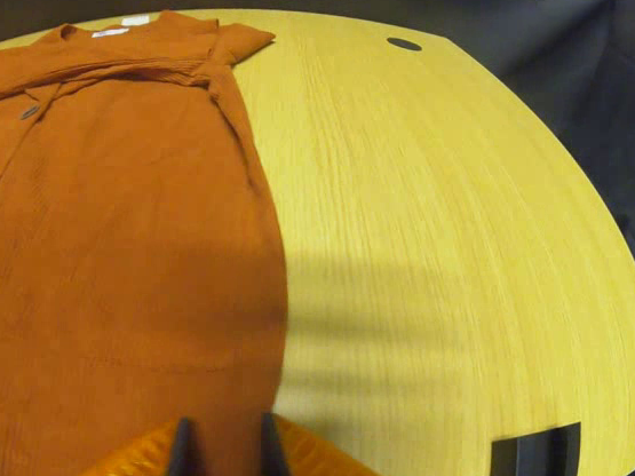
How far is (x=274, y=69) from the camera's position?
1.160ft

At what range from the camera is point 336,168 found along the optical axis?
253 mm

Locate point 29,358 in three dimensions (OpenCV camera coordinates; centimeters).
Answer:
(-13.4, 6.4, 12.6)

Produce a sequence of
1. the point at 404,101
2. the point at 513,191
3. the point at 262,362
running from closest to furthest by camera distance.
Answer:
the point at 262,362 < the point at 513,191 < the point at 404,101

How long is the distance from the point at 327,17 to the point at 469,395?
65.1cm

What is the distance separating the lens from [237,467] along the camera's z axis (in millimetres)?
120

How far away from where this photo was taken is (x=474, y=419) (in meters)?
0.16

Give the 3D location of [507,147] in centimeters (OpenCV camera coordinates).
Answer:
(19.9, -10.7, 33.1)

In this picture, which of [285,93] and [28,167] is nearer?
[28,167]

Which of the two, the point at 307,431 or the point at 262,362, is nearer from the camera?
the point at 307,431

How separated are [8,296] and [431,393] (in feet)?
0.75

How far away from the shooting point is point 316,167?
0.25 m

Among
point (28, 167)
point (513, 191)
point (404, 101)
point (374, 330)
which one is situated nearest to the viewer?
point (374, 330)

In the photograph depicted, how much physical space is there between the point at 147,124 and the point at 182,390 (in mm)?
226

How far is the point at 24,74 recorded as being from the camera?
281 millimetres

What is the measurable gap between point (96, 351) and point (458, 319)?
18.8 cm

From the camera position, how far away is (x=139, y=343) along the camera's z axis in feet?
0.48

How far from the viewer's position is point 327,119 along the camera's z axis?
296 millimetres

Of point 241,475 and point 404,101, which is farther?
point 404,101

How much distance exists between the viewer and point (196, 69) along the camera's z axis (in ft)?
1.02

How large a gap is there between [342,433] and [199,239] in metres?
0.13

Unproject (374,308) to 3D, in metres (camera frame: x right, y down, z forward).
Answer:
(0.031, 0.040, 0.187)

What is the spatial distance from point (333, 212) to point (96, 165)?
16.4 centimetres
